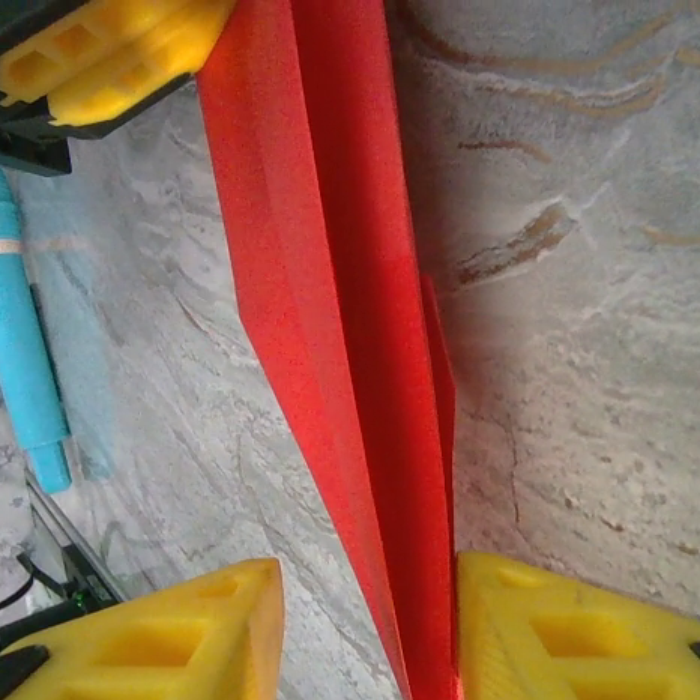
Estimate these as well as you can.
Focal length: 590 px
**Question:** How much up-down offset separates the red paper @ (295, 78) from the TCP's approach line in the tool frame?
**Answer:** up by 73 mm

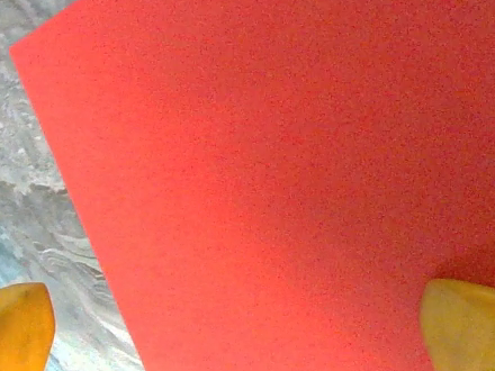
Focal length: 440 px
**Question:** How much up-down offset separates the red sheet @ (320, 107) from the TCP's approach line in the tool frame?
**Answer:** up by 38 mm

